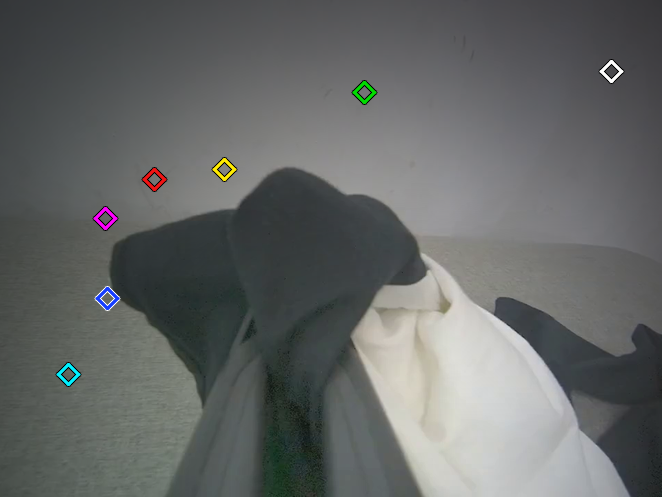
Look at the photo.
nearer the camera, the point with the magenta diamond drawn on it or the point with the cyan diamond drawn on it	The point with the cyan diamond drawn on it
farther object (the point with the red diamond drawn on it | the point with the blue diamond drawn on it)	The point with the red diamond drawn on it
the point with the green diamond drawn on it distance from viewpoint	43.9 cm
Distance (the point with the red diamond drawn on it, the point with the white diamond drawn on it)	66.8 cm
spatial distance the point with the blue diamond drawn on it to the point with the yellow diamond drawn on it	26.8 cm
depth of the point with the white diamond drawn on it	49.3 cm
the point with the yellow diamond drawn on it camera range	46.5 cm
